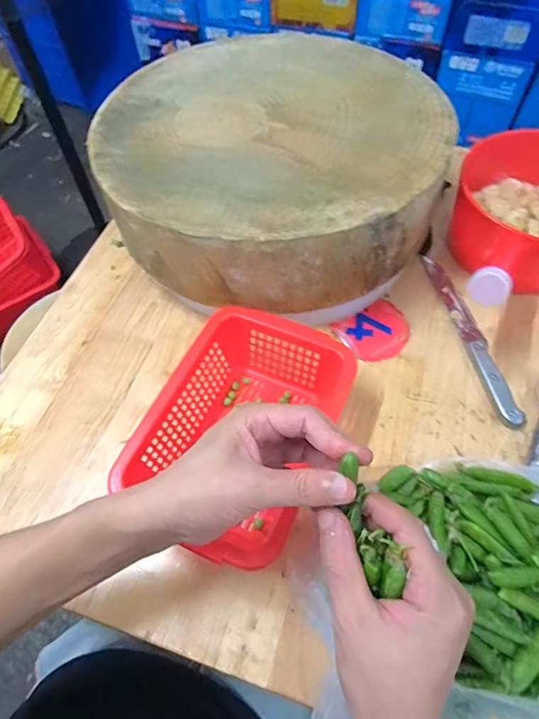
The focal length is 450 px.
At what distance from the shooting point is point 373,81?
1.850ft

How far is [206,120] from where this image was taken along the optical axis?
53.5cm

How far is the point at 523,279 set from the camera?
564 millimetres

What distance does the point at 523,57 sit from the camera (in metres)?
1.09

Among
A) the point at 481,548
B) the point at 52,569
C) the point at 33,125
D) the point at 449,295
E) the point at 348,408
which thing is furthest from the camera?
the point at 33,125

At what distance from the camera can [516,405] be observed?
48.4 cm

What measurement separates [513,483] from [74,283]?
567mm

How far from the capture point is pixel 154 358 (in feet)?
1.77

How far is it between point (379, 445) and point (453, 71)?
3.750ft

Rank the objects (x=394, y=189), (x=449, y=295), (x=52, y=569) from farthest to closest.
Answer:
1. (x=449, y=295)
2. (x=394, y=189)
3. (x=52, y=569)

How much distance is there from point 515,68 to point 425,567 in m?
1.31

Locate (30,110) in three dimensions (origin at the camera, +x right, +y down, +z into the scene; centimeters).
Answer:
(-113.1, -118.2, 214.6)

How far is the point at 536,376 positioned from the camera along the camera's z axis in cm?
50.2

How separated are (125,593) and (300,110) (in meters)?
0.56

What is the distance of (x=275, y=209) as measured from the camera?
449mm

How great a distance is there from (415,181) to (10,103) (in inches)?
94.36

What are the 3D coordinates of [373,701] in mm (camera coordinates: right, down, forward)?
(55, 183, 242)

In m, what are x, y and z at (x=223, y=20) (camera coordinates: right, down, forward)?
(-0.132, -0.961, 1.281)

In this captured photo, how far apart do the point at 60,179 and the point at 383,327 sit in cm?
180.2

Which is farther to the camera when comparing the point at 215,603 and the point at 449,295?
the point at 449,295

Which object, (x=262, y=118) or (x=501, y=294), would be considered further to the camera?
(x=262, y=118)

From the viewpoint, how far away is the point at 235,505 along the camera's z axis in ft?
0.88

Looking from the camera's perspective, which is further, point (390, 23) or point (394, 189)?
point (390, 23)
